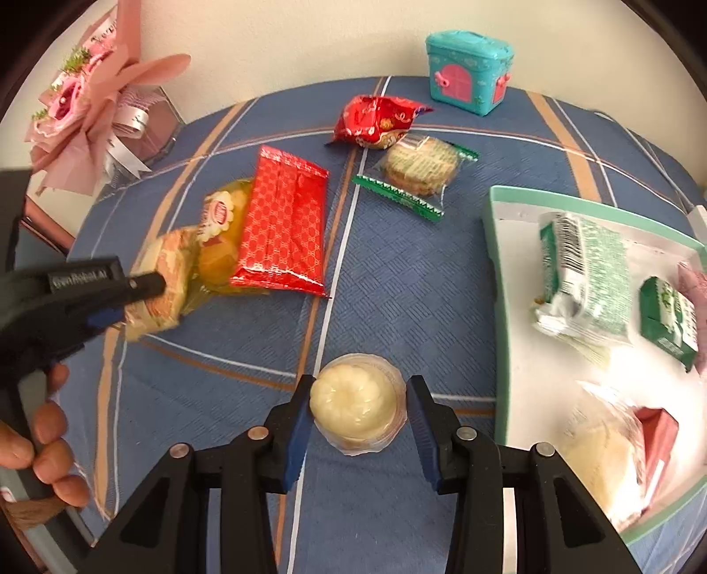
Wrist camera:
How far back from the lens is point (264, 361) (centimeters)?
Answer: 16.2cm.
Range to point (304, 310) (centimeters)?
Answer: 16.9cm.
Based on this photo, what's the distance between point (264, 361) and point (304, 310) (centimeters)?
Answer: 4.2cm.
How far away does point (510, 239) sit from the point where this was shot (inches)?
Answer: 6.2in.
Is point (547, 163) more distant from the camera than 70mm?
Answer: Yep.
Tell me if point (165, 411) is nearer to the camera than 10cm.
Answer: Nope.
